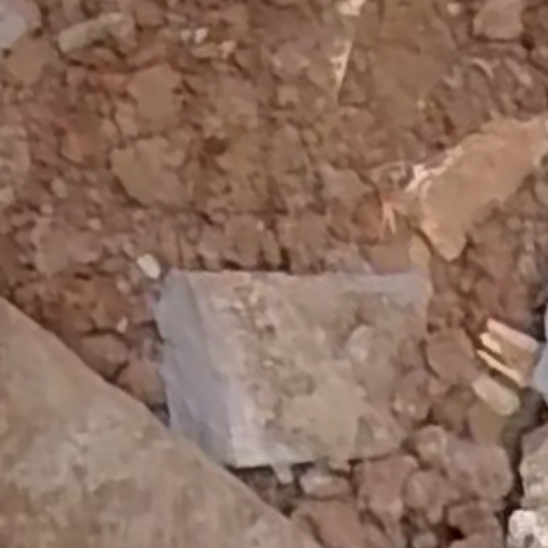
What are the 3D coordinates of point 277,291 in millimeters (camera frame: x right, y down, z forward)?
(2, 9, 682)

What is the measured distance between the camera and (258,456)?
2.295 ft

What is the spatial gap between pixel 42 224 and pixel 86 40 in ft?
0.35

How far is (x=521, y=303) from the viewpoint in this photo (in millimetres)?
704

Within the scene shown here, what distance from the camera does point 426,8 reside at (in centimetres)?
73.6

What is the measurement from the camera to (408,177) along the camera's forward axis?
2.365 feet

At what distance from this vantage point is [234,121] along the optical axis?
0.71 m

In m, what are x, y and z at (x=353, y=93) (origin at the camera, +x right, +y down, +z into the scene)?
(0.045, -0.102, 0.729)

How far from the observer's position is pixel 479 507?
0.70 m

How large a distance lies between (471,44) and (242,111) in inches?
5.37

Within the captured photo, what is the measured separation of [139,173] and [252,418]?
14.8 centimetres

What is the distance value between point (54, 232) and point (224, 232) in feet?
0.32

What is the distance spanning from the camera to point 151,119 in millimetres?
717

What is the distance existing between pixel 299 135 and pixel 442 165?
0.08 meters

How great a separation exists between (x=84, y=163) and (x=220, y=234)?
8.9cm

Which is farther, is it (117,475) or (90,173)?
(90,173)

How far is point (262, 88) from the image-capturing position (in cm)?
72.0

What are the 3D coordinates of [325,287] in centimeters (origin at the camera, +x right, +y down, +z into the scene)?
(2.7, 0.7, 69.6)

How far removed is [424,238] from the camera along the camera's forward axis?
721mm
